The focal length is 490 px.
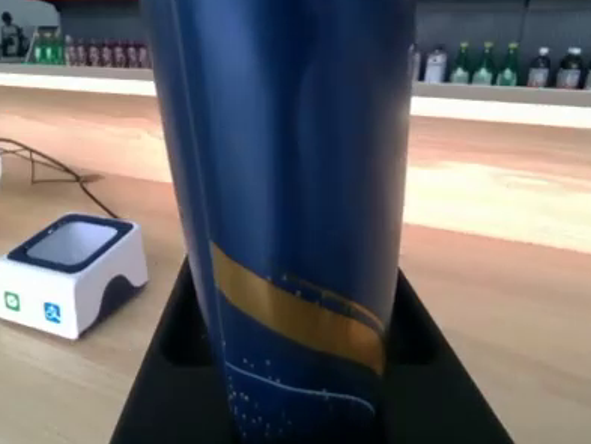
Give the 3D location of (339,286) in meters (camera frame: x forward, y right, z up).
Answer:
(0.060, 0.005, -0.008)

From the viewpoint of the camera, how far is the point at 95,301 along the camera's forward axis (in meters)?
0.383

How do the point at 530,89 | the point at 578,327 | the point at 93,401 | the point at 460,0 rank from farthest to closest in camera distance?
1. the point at 460,0
2. the point at 530,89
3. the point at 578,327
4. the point at 93,401

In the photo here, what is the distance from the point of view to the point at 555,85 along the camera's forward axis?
5.321 ft

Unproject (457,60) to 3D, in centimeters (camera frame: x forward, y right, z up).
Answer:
(173.8, 54.2, 54.0)

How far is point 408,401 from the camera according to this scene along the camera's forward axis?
74 millimetres

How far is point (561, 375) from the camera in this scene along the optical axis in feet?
1.209

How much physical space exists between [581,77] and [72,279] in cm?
165.5

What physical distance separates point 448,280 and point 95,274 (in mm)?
322

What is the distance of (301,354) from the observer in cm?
6.2

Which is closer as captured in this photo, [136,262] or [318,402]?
[318,402]

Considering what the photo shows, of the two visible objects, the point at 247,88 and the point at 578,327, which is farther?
the point at 578,327

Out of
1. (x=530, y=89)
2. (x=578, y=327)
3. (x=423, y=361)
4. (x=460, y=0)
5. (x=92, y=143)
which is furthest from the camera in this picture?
(x=460, y=0)

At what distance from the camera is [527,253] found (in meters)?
0.543

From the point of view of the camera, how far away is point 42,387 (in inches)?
12.79

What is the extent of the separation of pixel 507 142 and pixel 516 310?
184mm

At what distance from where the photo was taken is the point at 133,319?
40.6cm

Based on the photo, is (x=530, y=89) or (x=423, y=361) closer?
(x=423, y=361)

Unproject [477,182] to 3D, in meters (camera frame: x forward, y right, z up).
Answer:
(0.559, 0.196, 0.042)

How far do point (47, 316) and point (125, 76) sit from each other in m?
0.417

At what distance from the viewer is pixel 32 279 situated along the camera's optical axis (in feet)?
1.186

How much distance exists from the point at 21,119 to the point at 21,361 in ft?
2.032

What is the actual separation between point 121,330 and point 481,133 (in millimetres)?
407
